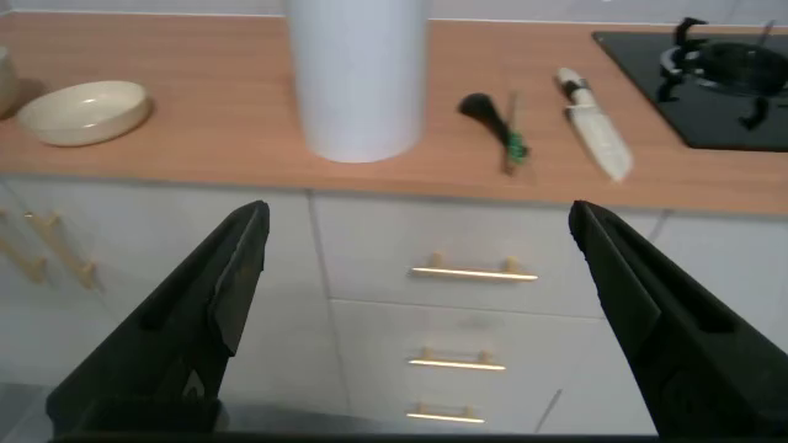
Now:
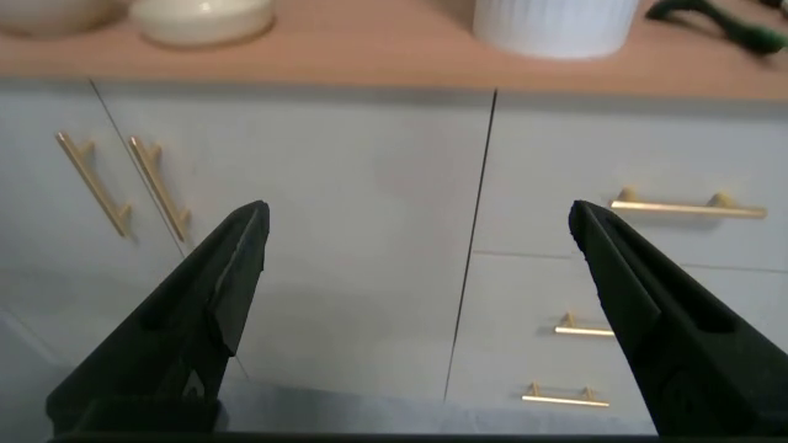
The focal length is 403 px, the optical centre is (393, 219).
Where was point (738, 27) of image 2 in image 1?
[506, 135]
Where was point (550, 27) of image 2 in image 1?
[332, 144]
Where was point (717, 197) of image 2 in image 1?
[507, 261]
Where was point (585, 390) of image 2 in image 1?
[466, 409]
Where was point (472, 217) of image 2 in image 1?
[317, 273]
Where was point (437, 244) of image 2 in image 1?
[297, 292]
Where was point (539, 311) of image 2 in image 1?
[401, 344]
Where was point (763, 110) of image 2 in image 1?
[508, 205]
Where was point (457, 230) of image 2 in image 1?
[309, 282]
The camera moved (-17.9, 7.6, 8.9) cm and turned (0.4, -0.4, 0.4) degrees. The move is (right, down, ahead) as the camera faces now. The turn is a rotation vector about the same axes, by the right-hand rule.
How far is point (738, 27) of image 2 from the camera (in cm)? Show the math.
Match in image 1: (506, 135)
Lens distortion: small
Corrected for the turn = (506, 135) rotated by (-0.4, 0.4, -0.4) degrees = (508, 137)
Parallax in x = 508 - 738 = -230 px
Pixels from centre = 508 - 393 = 115 px
Depth = (focal length * move right - pixels from centre * move ahead) / parallax = (403 * (-17.9) - 115 * 8.9) / (-230) = (-7213.7 - 1023.5) / (-230) = -8237.2 / (-230) = 35.8 cm
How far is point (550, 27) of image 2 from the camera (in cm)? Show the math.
Match in image 1: (332, 144)
Lens distortion: small
Corrected for the turn = (332, 144) rotated by (-0.4, 0.4, -0.4) degrees = (334, 147)
Parallax in x = 334 - 550 = -216 px
Pixels from centre = 334 - 393 = -59 px
Depth = (focal length * move right - pixels from centre * move ahead) / parallax = (403 * (-17.9) - (-59) * 8.9) / (-216) = (-7213.7 - (-525.1)) / (-216) = -6688.6 / (-216) = 31.0 cm
